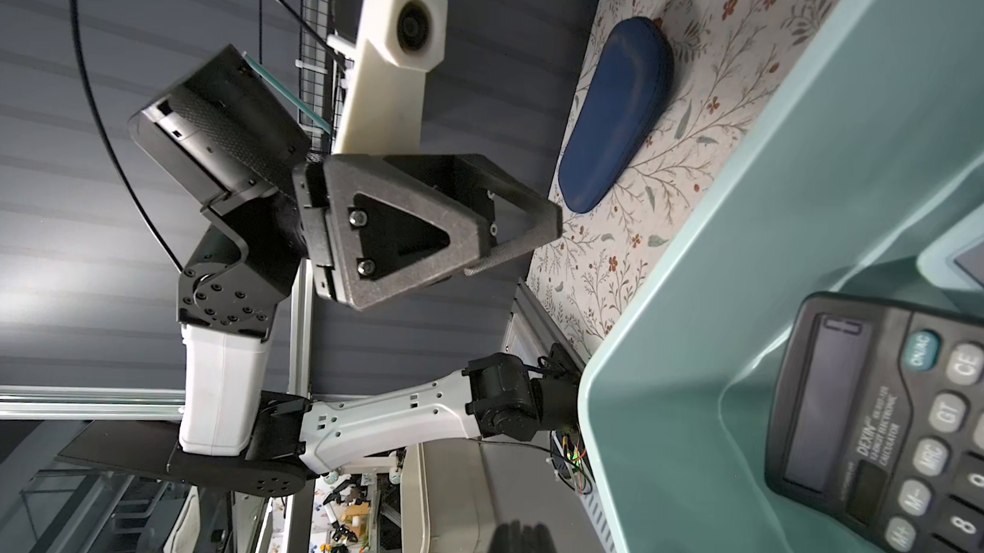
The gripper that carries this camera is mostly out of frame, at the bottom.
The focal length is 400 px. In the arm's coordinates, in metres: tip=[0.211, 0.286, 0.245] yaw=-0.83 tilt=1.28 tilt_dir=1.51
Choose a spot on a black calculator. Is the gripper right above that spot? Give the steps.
Black calculator: pixel (961, 462)
Spot straight below the gripper: (964, 506)
Offset right in the picture ~ 0.006 m
Offset up in the picture ~ 0.017 m
Picture right, in the arm's axes = (cos(yaw), sin(yaw)) = (cos(-0.83), sin(-0.83)) = (0.675, -0.738)
Picture up, in the arm's axes = (-sin(yaw), cos(yaw)) = (0.738, 0.675)
Move = offset right * picture right + offset up * picture up = 0.006 * (0.675, -0.738) + 0.017 * (0.738, 0.675) = (0.017, 0.007) m
Target = tip + move = (0.211, 0.286) + (0.017, 0.007) = (0.228, 0.293) m
Distance to move = sqrt(0.017**2 + 0.007**2) = 0.018 m
Lined up (within 0.02 m)? 0.018 < 0.02, so yes
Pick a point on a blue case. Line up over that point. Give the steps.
Blue case: pixel (615, 110)
Spot straight below the gripper: (964, 506)
Offset right in the picture ~ -0.190 m
Offset up in the picture ~ 0.350 m
Picture right, in the arm's axes = (cos(yaw), sin(yaw)) = (cos(-0.83), sin(-0.83)) = (0.675, -0.738)
Picture up, in the arm's axes = (-sin(yaw), cos(yaw)) = (0.738, 0.675)
Move = offset right * picture right + offset up * picture up = -0.190 * (0.675, -0.738) + 0.350 * (0.738, 0.675) = (0.130, 0.376) m
Target = tip + move = (0.211, 0.286) + (0.130, 0.376) = (0.341, 0.662) m
Distance to move = sqrt(0.130**2 + 0.376**2) = 0.398 m
Lined up to begin with (within 0.02 m)? 0.398 >= 0.02, so no
